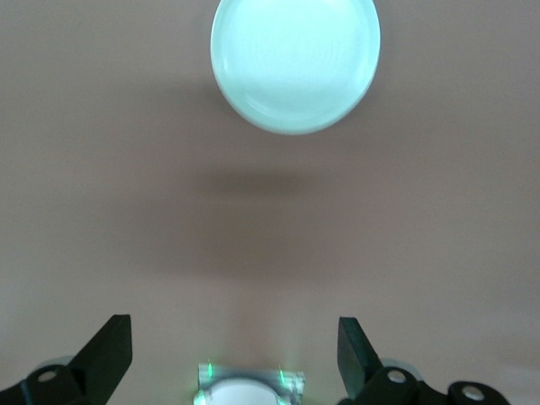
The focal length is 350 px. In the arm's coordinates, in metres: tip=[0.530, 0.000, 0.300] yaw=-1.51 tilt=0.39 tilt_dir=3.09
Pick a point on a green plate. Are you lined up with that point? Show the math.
Green plate: at (296, 51)
Spot straight below the gripper: (259, 129)
Error right in the picture ≈ 0.042 m
Error up in the picture ≈ 0.092 m
Picture right, in the arm's axes = (cos(yaw), sin(yaw)) = (cos(-1.51), sin(-1.51)) = (0.061, -0.998)
Picture up, in the arm's axes = (-sin(yaw), cos(yaw)) = (0.998, 0.061)
Move = error right · picture right + error up · picture up = 0.042 · (0.061, -0.998) + 0.092 · (0.998, 0.061) = (0.094, -0.036) m
New position = tip + move = (0.530, 0.000) + (0.094, -0.036) = (0.624, -0.036) m
Distance to move = √(0.094² + (-0.036)²) = 0.101 m
Lined up (within 0.02 m)? 0.101 ≥ 0.02, so no
